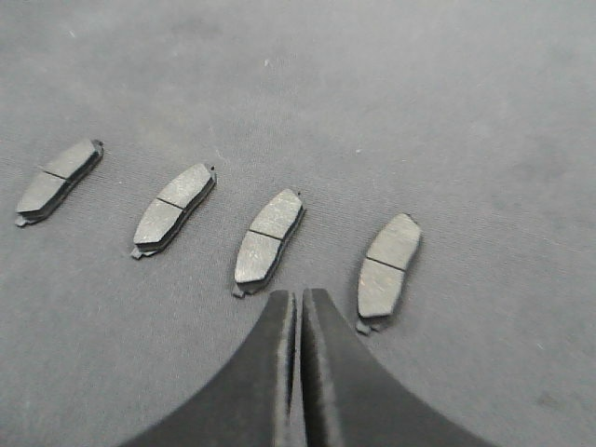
<question>How far from the surface at (x=99, y=143) is the surface at (x=533, y=124)? In metres, please.</question>
<answer>0.448</answer>
<question>How much distance lies between the surface at (x=96, y=63) and the surface at (x=294, y=256), point to point? In metres, please.</question>
<answer>0.387</answer>
<question>Which is nearer to us in this shot, the surface at (x=398, y=38) or the surface at (x=99, y=143)?</question>
<answer>surface at (x=99, y=143)</answer>
<question>The surface at (x=566, y=218) and the surface at (x=96, y=63): which is further from the camera?</question>
<answer>surface at (x=96, y=63)</answer>
